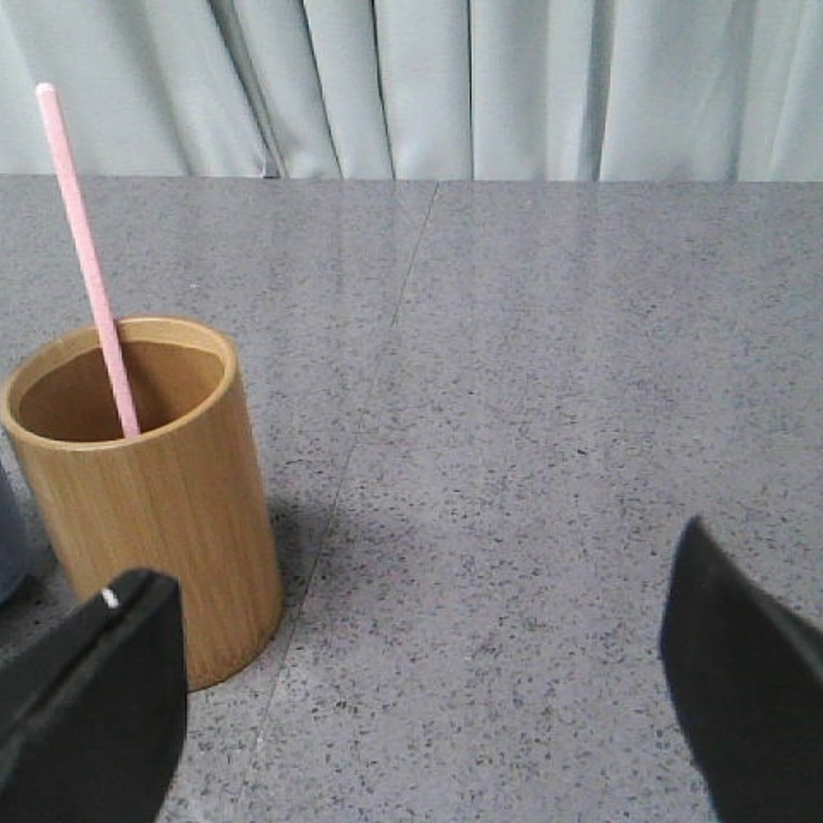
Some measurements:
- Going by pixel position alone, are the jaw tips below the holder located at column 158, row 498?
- Yes
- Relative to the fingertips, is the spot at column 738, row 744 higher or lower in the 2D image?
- Lower
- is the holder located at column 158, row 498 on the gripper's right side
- No
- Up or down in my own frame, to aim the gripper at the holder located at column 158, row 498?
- Down
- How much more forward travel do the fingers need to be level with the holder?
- 6.1 inches
